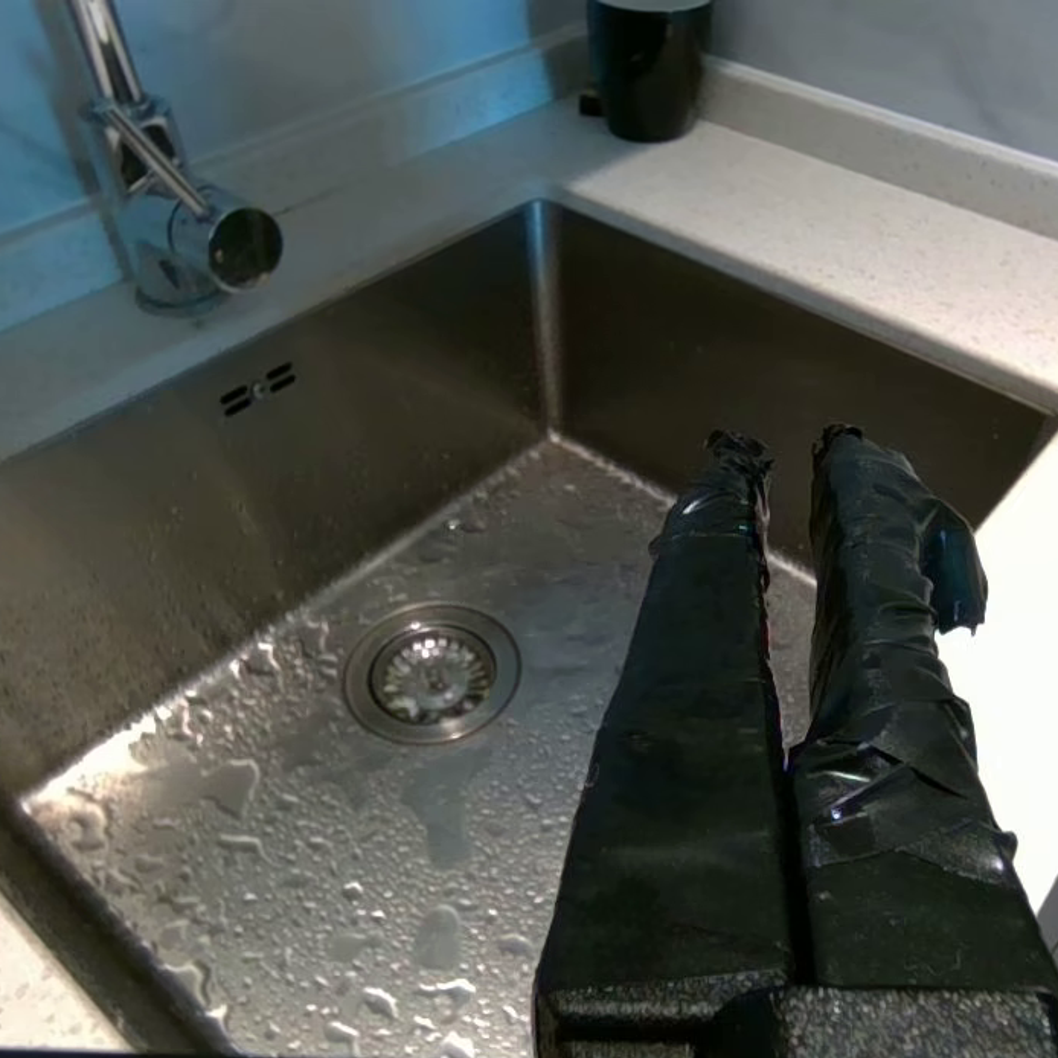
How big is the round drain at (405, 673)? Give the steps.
True size ≈ 11.1 cm
Edge pixels: (345, 673), (517, 673)
Size in the image = 517 − 345 = 172 px
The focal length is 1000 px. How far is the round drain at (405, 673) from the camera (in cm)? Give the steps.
Depth = focal length × true size / size in the image = 1000 × 11.1 / 172 = 64.5 cm
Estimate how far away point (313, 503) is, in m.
0.647
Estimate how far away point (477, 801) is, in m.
0.589
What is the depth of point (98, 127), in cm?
48.9
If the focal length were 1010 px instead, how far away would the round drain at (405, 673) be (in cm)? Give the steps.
Depth = focal length × true size / size in the image = 1010 × 11.1 / 172 = 65.2 cm
